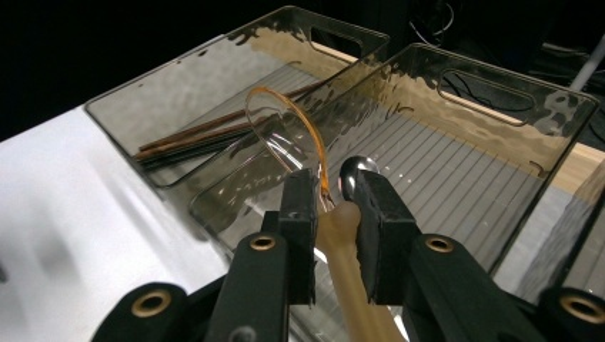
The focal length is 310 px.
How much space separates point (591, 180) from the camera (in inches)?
9.01

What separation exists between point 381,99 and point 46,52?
53.5cm

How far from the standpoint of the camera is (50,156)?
0.356 m

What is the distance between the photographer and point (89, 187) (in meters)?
0.317

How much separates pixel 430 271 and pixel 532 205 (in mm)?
151

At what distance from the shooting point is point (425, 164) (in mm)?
293

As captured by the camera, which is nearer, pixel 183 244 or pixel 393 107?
pixel 183 244

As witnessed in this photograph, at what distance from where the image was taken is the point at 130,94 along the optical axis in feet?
1.007

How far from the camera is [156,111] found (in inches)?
13.22

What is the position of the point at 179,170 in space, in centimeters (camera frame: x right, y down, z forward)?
(-12.7, -0.1, 32.0)

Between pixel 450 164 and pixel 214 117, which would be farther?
pixel 214 117

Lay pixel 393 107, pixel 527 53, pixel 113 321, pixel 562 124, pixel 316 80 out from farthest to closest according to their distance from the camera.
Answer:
1. pixel 527 53
2. pixel 316 80
3. pixel 393 107
4. pixel 562 124
5. pixel 113 321

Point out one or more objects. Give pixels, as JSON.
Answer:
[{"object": "spoon", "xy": [343, 235]}]

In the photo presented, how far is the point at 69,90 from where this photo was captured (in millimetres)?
527

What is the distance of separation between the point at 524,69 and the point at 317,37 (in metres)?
1.180

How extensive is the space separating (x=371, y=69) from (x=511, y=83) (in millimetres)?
119

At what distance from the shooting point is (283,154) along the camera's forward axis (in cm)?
25.8

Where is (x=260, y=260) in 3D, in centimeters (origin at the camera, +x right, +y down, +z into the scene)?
(-0.8, 1.8, 6.3)
